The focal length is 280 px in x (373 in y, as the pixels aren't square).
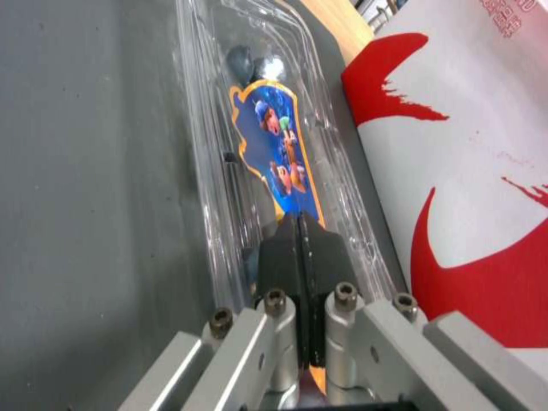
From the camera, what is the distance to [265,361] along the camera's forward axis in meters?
0.083

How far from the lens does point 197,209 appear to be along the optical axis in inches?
5.32

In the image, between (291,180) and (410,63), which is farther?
(410,63)

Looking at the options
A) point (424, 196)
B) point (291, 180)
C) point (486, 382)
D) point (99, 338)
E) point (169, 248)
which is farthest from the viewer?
point (424, 196)

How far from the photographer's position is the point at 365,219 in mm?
259

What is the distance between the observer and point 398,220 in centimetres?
26.7

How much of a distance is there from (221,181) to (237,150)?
0.060 feet

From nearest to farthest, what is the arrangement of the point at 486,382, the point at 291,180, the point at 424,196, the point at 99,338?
the point at 486,382 → the point at 99,338 → the point at 291,180 → the point at 424,196

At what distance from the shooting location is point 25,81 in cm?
10.0

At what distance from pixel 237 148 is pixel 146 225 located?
0.063 meters

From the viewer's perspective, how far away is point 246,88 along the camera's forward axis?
0.167 m

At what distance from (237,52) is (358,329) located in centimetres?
14.9

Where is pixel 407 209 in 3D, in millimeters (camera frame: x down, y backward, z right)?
(0, -260, 125)

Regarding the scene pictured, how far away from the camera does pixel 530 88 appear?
19.9cm

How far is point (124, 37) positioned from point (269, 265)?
0.114 metres

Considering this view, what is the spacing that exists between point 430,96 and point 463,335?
23.0 centimetres

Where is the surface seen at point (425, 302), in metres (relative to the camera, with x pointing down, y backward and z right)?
(0.060, -0.240, 0.132)

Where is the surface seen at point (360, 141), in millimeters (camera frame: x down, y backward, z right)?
(-58, -315, 99)

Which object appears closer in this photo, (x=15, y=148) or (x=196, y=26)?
(x=15, y=148)

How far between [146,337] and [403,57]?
301mm

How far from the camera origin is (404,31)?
0.291 metres

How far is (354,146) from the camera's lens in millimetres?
301

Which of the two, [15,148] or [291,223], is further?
[291,223]
